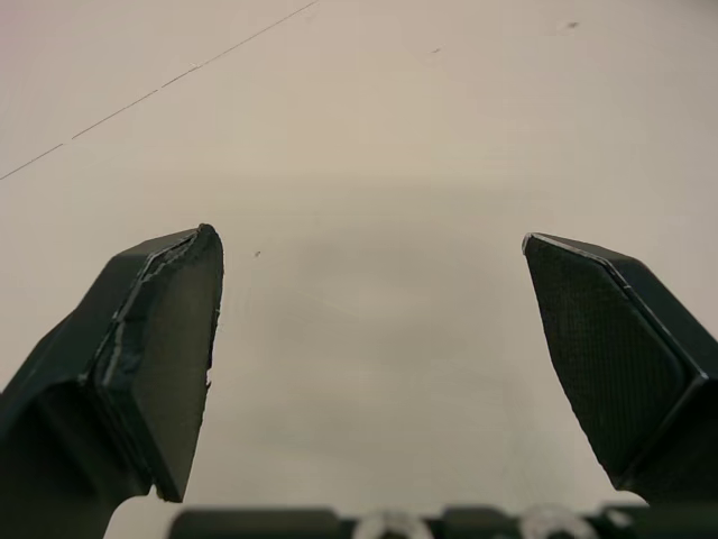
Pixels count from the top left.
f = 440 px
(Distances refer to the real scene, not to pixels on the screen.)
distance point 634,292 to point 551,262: 24 mm
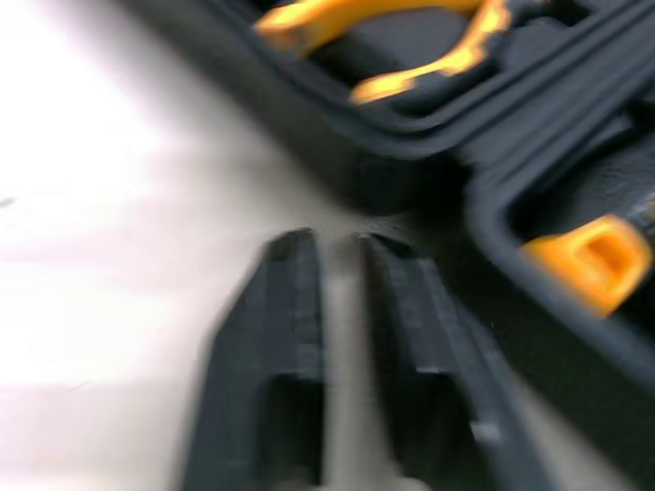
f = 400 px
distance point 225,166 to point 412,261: 65 mm
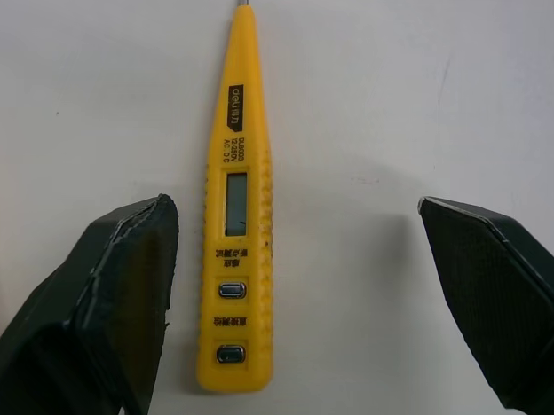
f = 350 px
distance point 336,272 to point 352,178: 29 mm
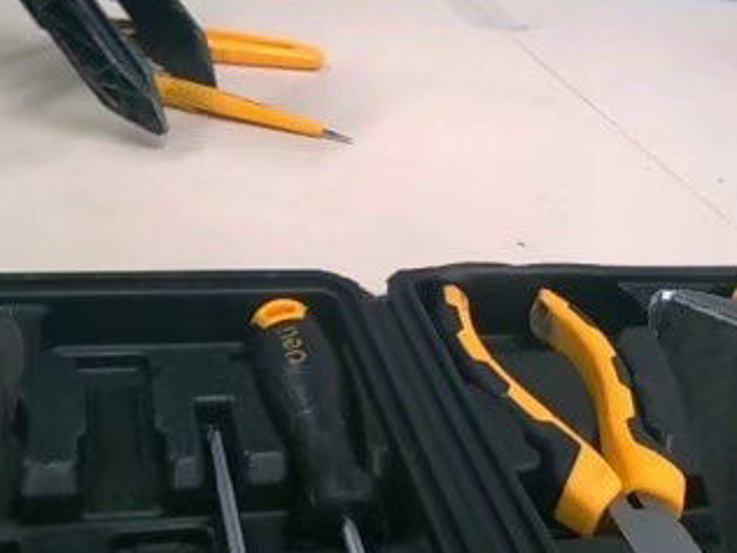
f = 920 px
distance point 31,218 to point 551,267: 193 mm
